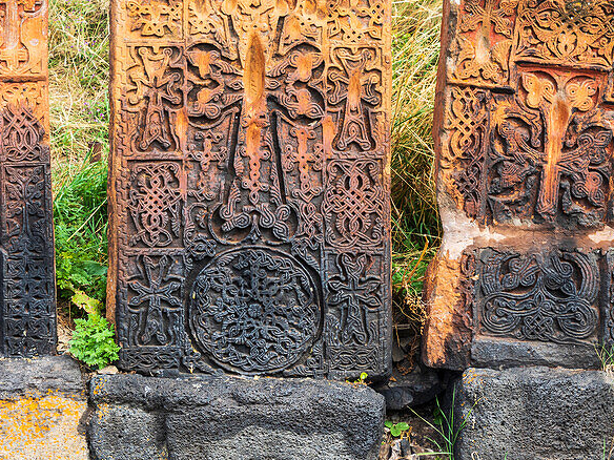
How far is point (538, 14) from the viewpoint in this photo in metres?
2.84

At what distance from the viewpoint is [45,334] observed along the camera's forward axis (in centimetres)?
289

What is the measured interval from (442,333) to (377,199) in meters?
0.47

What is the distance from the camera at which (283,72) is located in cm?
280

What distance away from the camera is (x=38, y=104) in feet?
9.07

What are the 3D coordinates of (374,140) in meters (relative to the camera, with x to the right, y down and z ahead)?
(0.20, -0.27, 2.86)

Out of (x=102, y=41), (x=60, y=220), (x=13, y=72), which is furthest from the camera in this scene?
(x=102, y=41)

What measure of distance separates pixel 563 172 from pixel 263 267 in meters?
0.96

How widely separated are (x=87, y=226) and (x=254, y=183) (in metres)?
0.90

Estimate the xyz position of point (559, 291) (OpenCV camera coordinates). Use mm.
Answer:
(781, 189, 3000)

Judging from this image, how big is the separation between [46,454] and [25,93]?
1.05 m

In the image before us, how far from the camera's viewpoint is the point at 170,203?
2.83 meters

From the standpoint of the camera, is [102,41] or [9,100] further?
[102,41]

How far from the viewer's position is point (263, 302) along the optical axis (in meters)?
2.91

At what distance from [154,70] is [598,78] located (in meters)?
1.33

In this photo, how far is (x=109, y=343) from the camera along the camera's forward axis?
2.88 m

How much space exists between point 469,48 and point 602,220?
68cm

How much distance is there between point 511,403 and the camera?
9.57ft

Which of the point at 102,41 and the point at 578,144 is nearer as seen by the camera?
the point at 578,144

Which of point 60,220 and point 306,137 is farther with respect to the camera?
point 60,220

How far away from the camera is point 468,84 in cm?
287

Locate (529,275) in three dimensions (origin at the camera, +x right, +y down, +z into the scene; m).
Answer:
(0.68, 0.14, 2.98)

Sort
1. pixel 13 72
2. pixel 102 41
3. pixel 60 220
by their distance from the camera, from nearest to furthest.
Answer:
pixel 13 72 < pixel 60 220 < pixel 102 41
